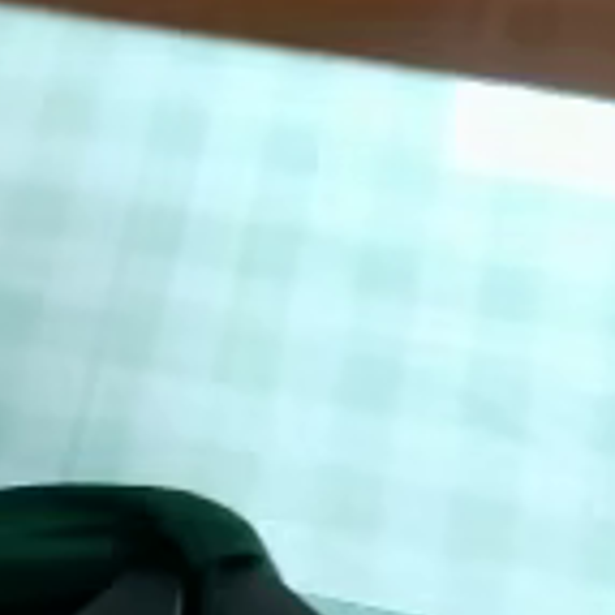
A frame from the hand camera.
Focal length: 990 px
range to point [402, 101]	28.3 inches.
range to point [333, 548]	23.2 inches.
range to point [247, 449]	23.9 inches.
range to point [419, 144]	27.8 inches.
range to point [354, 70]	28.5 inches.
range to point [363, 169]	27.3 inches.
